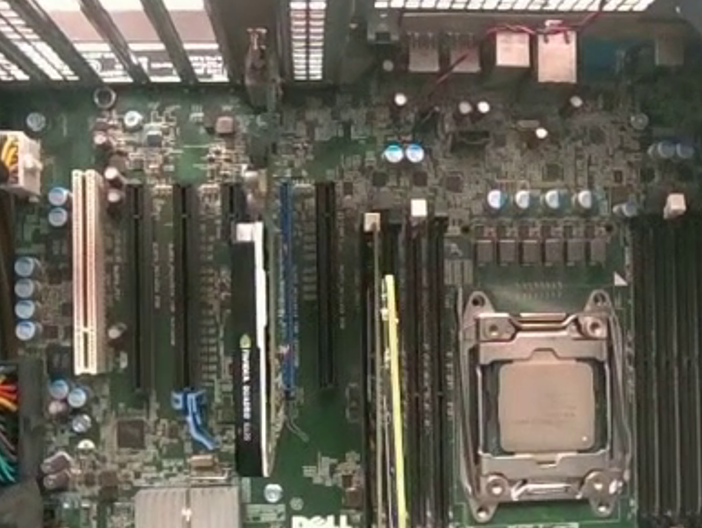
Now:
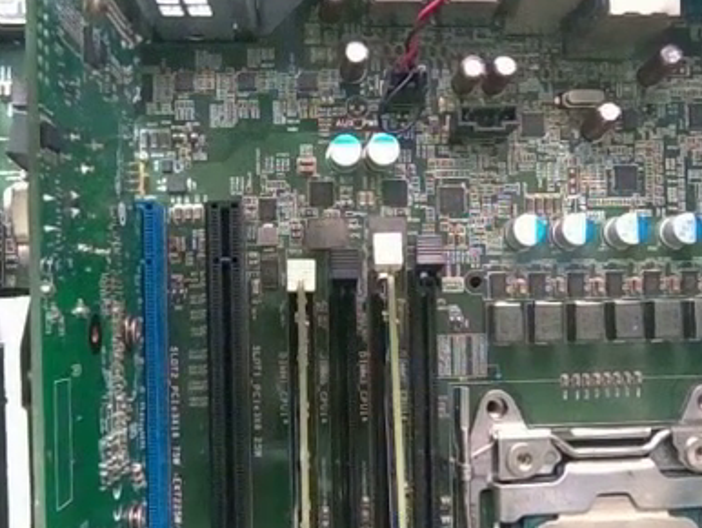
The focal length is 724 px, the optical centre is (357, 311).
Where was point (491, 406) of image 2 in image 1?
[475, 301]
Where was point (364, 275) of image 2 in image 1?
[404, 224]
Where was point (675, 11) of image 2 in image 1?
[574, 81]
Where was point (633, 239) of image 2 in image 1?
[556, 206]
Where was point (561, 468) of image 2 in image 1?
[514, 335]
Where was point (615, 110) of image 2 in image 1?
[544, 132]
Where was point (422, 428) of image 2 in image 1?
[436, 311]
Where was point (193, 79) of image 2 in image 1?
[306, 112]
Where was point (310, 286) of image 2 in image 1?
[378, 228]
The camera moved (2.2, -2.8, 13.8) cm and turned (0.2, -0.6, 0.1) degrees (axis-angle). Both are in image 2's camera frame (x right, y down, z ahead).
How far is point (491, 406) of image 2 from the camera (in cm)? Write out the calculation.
In image 1: (475, 301)
Lens distortion: small
With the camera's turn undone = (475, 301) rotated by (-0.2, 0.6, -0.1) degrees = (483, 303)
Shift in y = 303 - 406 = -103 px
Pixels from centre = 303 - 311 = -8 px
Depth = (focal length * move down - pixels from centre * move ahead) / shift = (724 * (-2.8) - (-8) * 13.8) / (-103) = (-2027.2 - (-110.4)) / (-103) = -1916.8 / (-103) = 18.6 cm
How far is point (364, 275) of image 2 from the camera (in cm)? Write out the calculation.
In image 1: (404, 224)
Lens distortion: small
With the camera's turn undone = (404, 224) rotated by (-0.2, 0.6, -0.1) degrees = (411, 226)
Shift in y = 226 - 275 = -49 px
Pixels from centre = 226 - 311 = -85 px
Depth = (focal length * move down - pixels from centre * move ahead) / shift = (724 * (-2.8) - (-85) * 13.8) / (-49) = (-2027.2 - (-1173)) / (-49) = -854.2 / (-49) = 17.4 cm
